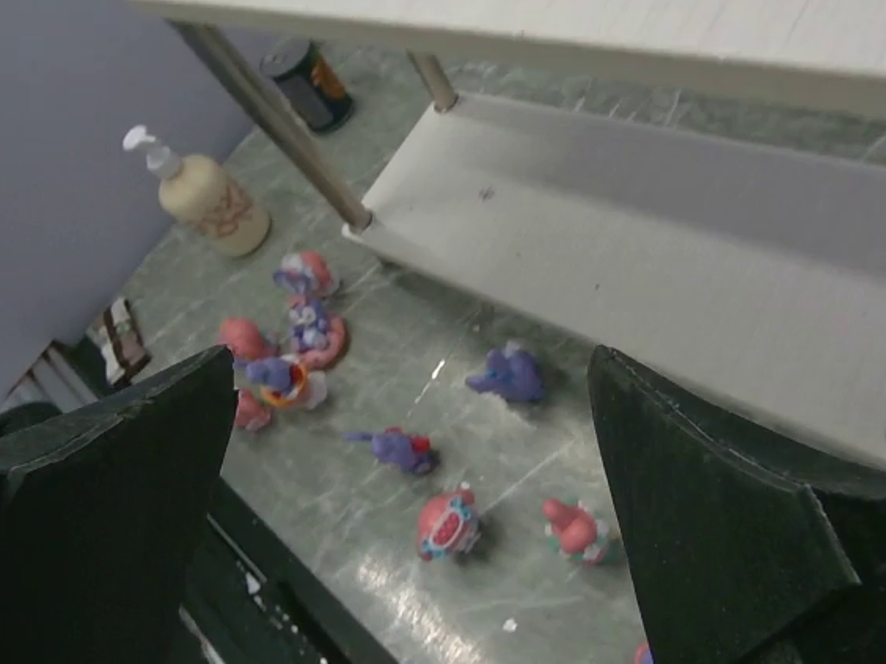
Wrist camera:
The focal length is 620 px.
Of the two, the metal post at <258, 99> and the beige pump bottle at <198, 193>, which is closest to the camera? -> The metal post is in front.
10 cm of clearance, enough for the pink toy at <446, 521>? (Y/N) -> Y
